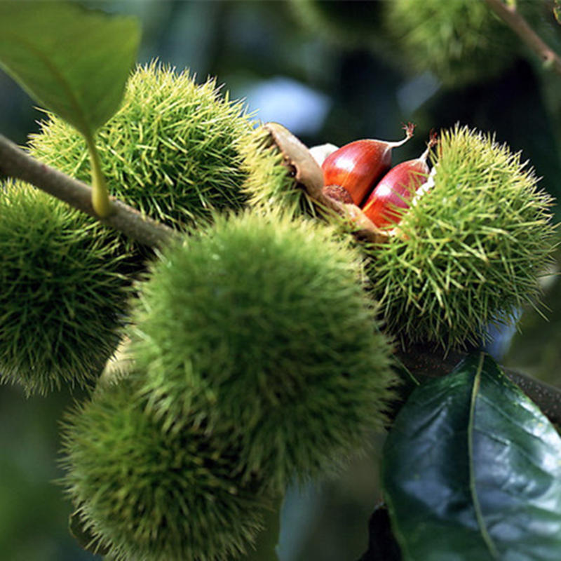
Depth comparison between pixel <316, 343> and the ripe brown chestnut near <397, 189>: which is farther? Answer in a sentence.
I think the ripe brown chestnut near <397, 189>.
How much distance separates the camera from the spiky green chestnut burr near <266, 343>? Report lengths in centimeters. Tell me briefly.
21.0 cm, roughly.
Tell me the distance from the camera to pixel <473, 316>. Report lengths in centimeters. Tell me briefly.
Looks like 25.1 cm.
